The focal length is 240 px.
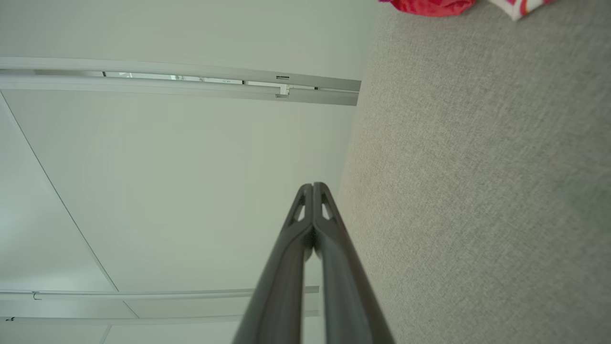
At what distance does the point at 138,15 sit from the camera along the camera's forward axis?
1.794ft

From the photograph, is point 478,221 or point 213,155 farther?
point 213,155

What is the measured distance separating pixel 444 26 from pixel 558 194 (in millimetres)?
148

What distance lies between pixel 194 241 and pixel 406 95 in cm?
97.9

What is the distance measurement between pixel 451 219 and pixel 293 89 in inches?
23.20

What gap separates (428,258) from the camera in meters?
0.193

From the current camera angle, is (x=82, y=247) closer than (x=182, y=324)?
Yes

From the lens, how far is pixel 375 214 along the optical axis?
28.9cm

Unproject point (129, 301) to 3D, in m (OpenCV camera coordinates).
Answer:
(-0.841, 0.618, 1.088)

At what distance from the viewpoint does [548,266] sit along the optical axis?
0.111m

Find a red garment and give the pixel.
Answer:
(429, 6)

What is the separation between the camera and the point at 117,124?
67.3 cm

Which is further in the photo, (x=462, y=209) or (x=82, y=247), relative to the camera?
(x=82, y=247)

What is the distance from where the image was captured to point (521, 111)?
0.125 metres

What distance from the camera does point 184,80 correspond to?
63.4 cm

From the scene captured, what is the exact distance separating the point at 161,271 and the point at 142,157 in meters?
0.588

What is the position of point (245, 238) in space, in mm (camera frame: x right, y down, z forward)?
(-252, 278, 979)

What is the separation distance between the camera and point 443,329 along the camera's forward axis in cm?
17.7
